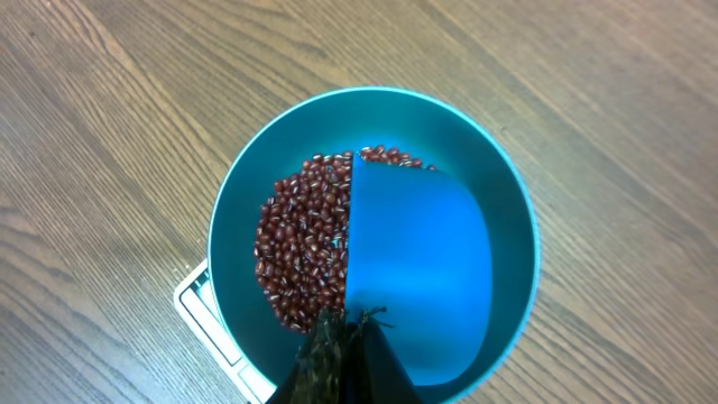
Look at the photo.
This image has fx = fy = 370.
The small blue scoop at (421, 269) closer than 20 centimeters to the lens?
Yes

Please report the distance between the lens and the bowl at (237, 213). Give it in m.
Around 0.208 meters

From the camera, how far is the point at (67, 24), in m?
Around 0.324 meters

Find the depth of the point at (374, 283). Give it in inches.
Around 4.2 inches

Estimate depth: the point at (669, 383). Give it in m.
Around 0.259 meters

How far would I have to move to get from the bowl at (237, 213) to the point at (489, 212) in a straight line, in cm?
Around 14.4 centimeters

